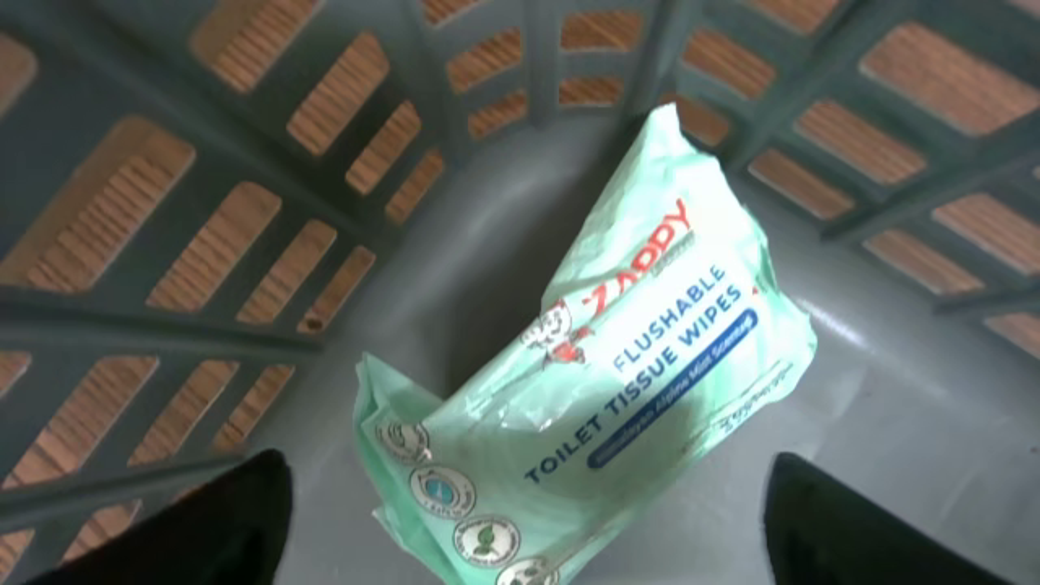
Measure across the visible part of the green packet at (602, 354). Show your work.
Real size ≈ 11.1 cm
Opposite edges: (391, 533), (757, 223)
Size in pixels = sqrt((757 - 391)^2 + (533 - 223)^2) = 480 px
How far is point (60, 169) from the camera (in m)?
0.066
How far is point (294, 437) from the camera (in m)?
0.150
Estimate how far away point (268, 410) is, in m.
0.143
